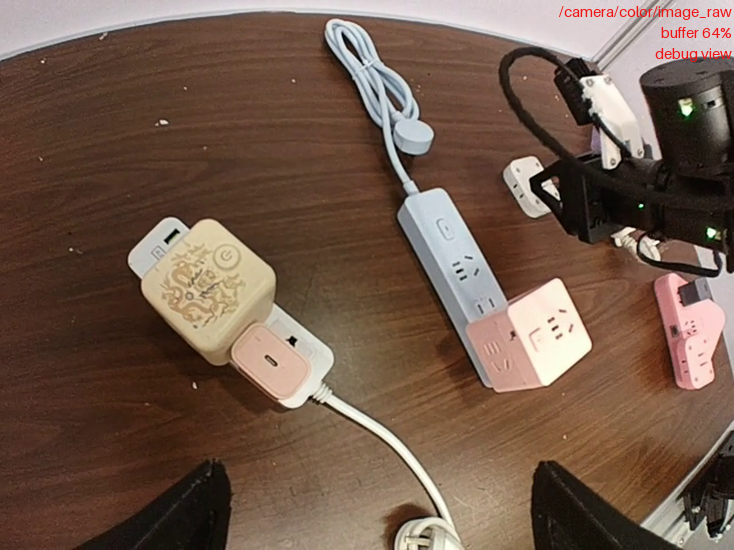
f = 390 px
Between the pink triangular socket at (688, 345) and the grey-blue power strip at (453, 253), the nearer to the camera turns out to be the grey-blue power strip.
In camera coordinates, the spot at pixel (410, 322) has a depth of 31 centimetres.
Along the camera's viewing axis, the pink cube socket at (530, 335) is 24 centimetres out.
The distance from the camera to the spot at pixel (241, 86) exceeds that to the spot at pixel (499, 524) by 6 centimetres.
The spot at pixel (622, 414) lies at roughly 35 centimetres from the camera.
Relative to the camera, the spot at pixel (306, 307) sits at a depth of 29 centimetres.
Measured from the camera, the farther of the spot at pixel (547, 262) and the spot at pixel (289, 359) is the spot at pixel (547, 262).
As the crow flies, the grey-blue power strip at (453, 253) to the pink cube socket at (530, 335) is 10 centimetres.
